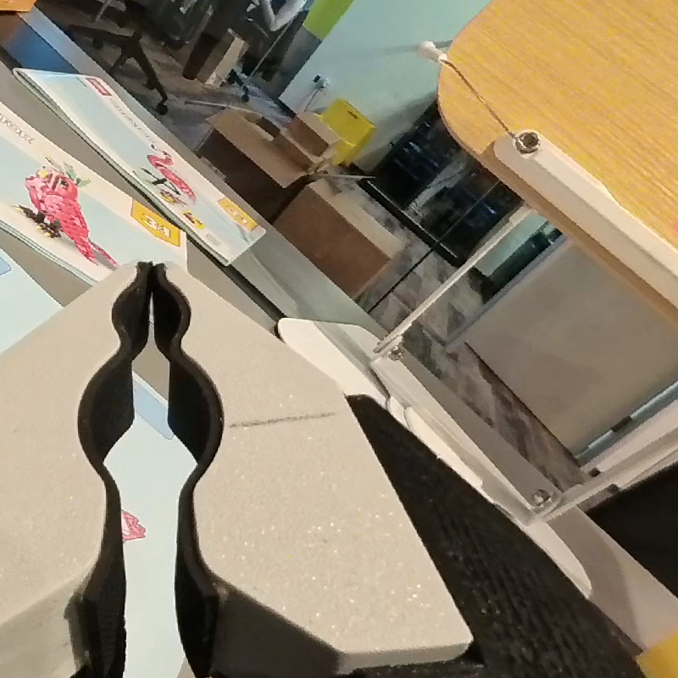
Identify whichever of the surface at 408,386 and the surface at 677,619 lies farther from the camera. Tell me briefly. The surface at 677,619 is more distant.
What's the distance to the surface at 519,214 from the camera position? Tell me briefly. About 0.443m from the camera.
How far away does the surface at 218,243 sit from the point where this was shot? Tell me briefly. The depth is 0.458m.
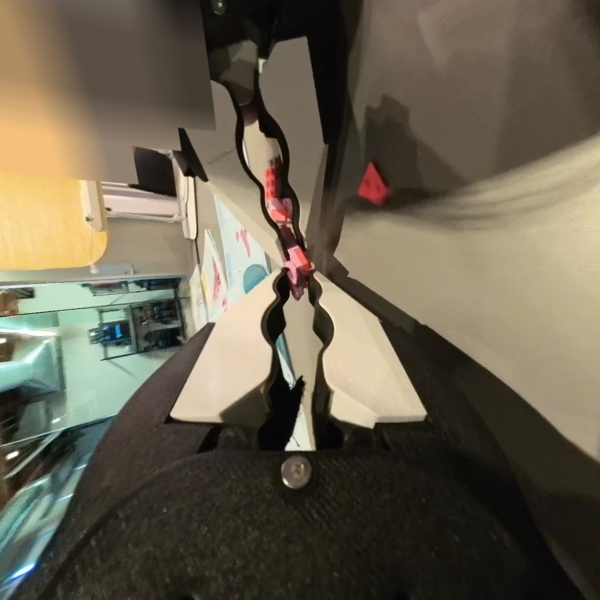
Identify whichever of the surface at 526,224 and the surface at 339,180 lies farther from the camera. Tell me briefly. The surface at 339,180 is more distant.
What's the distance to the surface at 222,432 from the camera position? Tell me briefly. About 0.061m from the camera.
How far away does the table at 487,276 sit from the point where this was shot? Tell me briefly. The depth is 0.090m.
